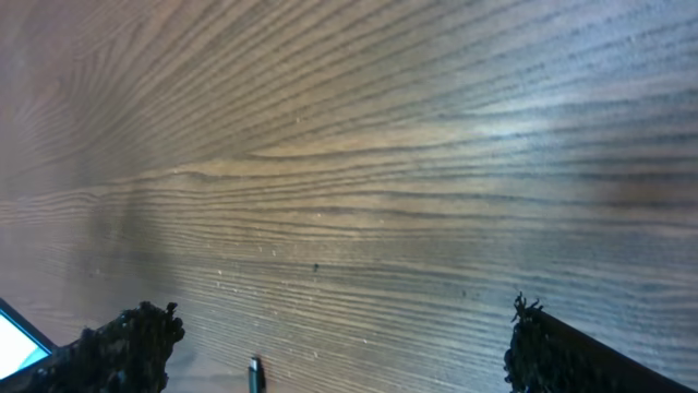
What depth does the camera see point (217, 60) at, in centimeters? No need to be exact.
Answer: 24cm.
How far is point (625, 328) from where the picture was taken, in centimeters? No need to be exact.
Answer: 13cm.
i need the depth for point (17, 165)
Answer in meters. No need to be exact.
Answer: 0.51m.
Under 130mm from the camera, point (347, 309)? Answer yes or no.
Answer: No.
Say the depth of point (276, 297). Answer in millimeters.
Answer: 237mm.
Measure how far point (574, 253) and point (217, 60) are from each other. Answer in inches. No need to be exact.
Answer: 9in.
